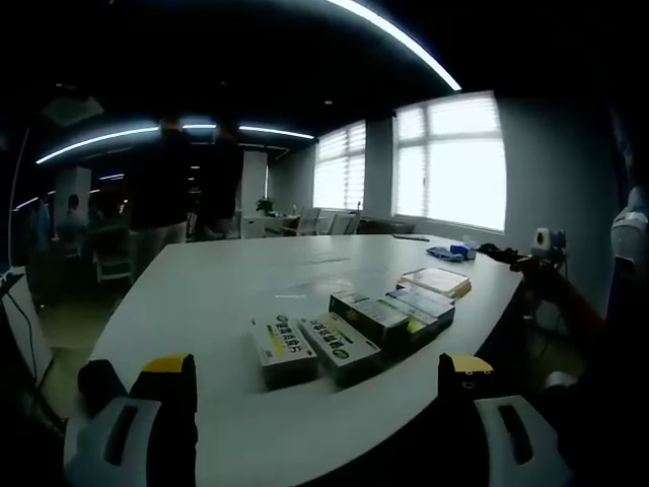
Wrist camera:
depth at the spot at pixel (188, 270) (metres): 0.60
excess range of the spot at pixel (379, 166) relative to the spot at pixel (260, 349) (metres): 3.17
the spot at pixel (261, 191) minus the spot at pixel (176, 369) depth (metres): 5.95
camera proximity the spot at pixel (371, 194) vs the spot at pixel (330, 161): spot at pixel (371, 194)
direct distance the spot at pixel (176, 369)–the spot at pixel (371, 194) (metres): 3.90
